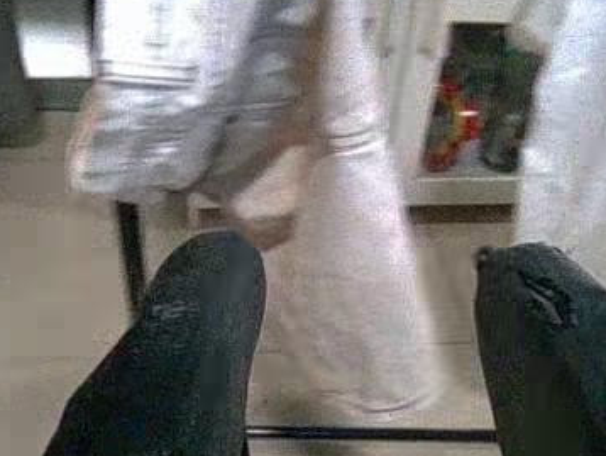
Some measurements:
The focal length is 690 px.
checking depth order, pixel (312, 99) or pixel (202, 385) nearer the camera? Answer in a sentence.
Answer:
The closer one is pixel (202, 385).
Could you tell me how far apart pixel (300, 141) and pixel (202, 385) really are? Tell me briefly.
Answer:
Close to 42.1 cm.
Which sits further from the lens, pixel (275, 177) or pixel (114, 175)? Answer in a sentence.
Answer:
Pixel (275, 177) is deeper.
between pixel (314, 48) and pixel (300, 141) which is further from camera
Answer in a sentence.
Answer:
My answer is pixel (300, 141).
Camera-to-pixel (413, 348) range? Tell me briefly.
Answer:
Estimated at 47.7 cm.
